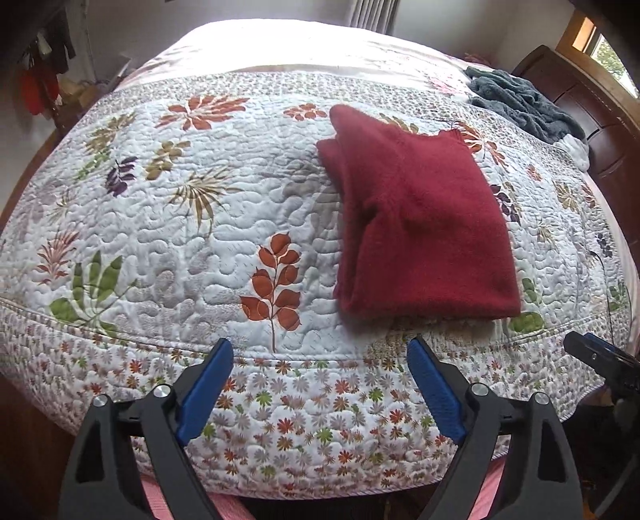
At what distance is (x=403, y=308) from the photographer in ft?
0.688

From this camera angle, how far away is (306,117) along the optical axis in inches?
14.19

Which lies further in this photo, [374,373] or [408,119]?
[408,119]

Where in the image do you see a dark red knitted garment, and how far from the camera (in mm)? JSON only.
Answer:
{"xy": [420, 224], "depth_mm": 229}

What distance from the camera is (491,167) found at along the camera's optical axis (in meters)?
0.360

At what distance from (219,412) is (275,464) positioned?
0.065 meters

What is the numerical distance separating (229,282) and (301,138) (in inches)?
9.46

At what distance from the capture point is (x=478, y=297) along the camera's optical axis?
0.735 ft

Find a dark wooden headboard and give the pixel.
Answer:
(592, 120)

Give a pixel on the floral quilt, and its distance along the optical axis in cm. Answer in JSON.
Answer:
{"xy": [192, 224], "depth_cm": 23.4}

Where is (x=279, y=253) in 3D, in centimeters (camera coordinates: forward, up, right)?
(24.2, 1.8, -4.1)

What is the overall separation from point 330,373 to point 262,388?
0.061 m

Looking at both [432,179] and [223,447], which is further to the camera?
[432,179]

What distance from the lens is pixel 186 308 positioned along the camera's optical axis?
7.95 inches

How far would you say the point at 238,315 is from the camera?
20.9 cm

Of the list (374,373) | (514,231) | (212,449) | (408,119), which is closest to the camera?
(212,449)

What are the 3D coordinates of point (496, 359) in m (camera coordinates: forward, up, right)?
(0.228, -0.107, 0.215)

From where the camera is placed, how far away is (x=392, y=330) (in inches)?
9.11

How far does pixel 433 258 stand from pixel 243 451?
0.252 metres

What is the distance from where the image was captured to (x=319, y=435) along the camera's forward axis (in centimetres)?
17.3
